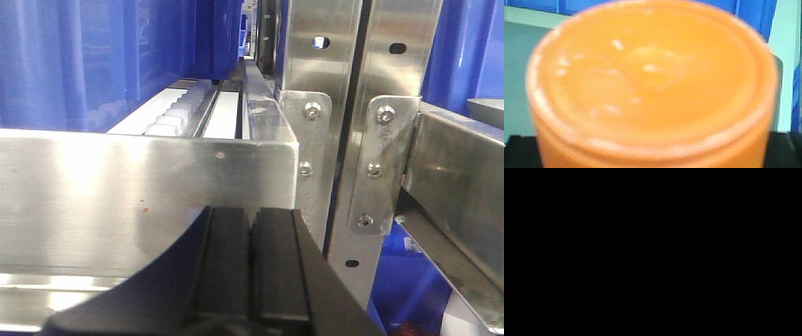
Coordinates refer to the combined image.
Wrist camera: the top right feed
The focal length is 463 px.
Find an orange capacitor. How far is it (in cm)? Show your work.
Position in the image: (654, 111)
Opposite edges: (537, 137), (767, 137)
Apparent size = 767 - 537 = 230 px
Real size ~ 4.0 cm
Depth = focal length * real size / apparent size = 463 * 4.0 / 230 = 8.1 cm
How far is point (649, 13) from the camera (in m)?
0.097
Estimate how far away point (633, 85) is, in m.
0.081
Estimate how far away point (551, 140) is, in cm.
7.7
